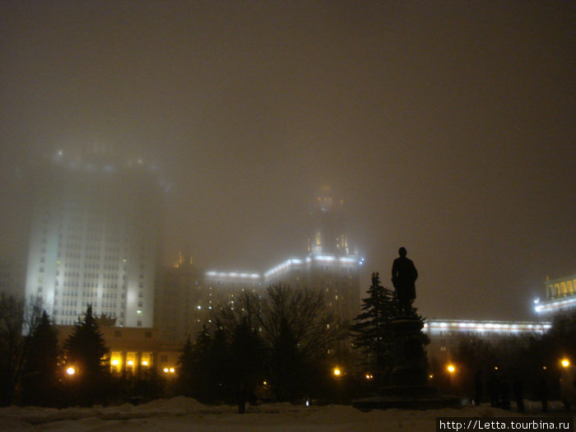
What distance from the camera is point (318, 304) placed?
4212 cm

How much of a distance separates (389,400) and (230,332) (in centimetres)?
2592

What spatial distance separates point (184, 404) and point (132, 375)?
85.4ft

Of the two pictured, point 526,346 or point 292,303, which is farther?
point 526,346

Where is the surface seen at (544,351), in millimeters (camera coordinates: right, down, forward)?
(27496, 14565, 57594)

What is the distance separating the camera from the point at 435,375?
7612cm

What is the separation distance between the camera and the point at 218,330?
135 ft

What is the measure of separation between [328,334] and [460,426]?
30.8m

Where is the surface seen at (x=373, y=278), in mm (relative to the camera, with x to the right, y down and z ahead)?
(6932, 5041, 43281)

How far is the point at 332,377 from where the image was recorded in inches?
1873

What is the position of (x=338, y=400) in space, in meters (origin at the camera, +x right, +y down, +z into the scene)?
(3.77, 13.73, 40.00)

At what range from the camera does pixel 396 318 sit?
19.3 m

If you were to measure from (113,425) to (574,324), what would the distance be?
6805 centimetres

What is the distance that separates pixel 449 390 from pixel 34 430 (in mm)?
57138

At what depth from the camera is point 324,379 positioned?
42.3 metres

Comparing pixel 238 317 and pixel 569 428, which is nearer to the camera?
pixel 569 428

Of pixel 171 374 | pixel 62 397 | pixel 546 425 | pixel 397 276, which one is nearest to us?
pixel 546 425

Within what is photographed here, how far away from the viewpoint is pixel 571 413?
19.4 metres

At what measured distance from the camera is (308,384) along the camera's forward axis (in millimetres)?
35781

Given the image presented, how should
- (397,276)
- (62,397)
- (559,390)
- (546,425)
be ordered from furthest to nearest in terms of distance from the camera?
(559,390)
(62,397)
(397,276)
(546,425)

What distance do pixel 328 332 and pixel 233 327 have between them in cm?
756

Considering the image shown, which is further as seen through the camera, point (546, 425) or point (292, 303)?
point (292, 303)

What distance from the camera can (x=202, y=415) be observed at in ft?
66.2
